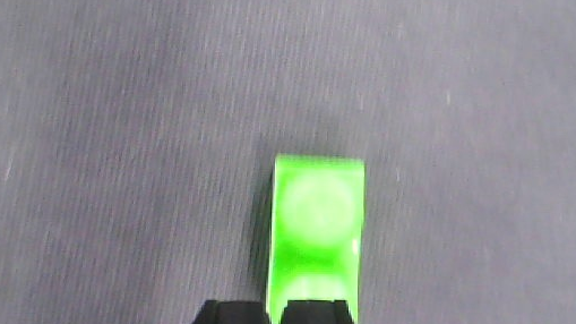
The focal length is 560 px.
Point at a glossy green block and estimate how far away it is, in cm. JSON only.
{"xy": [317, 214], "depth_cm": 16.8}
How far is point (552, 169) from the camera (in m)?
0.207
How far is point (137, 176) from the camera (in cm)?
21.3
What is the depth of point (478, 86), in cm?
20.7
